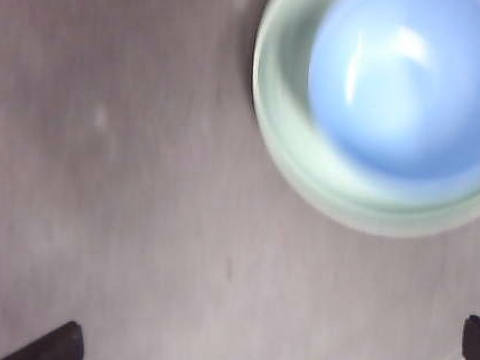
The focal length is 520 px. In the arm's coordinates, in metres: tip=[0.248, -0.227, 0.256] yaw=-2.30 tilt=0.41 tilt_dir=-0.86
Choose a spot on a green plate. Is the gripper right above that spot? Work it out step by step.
Green plate: at (328, 182)
Spot straight below the gripper: (258, 266)
Error right in the image: about 0.049 m
Error up in the image: about 0.057 m
Image right, in the arm's axes = (cos(yaw), sin(yaw)) = (cos(-2.30), sin(-2.30)) = (-0.666, -0.746)
Image up, in the arm's axes = (-sin(yaw), cos(yaw)) = (0.746, -0.666)
Move = error right * image right + error up * image up = 0.049 * (-0.666, -0.746) + 0.057 * (0.746, -0.666) = (0.010, -0.075) m
Goal = tip + move = (0.248, -0.227) + (0.010, -0.075) = (0.258, -0.302) m
Distance to move = sqrt(0.010^2 + (-0.075)^2) = 0.076 m
Lined up (within 0.02 m)? 0.076 >= 0.02, so no
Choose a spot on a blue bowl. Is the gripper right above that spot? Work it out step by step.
Blue bowl: at (422, 74)
Spot straight below the gripper: (258, 266)
Error right in the image: about 0.116 m
Error up in the image: about 0.133 m
Image right, in the arm's axes = (cos(yaw), sin(yaw)) = (cos(-2.30), sin(-2.30)) = (-0.666, -0.746)
Image up, in the arm's axes = (-sin(yaw), cos(yaw)) = (0.746, -0.666)
Move = error right * image right + error up * image up = 0.116 * (-0.666, -0.746) + 0.133 * (0.746, -0.666) = (0.022, -0.175) m
Goal = tip + move = (0.248, -0.227) + (0.022, -0.175) = (0.270, -0.402) m
Distance to move = sqrt(0.022^2 + (-0.175)^2) = 0.176 m
Lined up (within 0.02 m)? 0.176 >= 0.02, so no
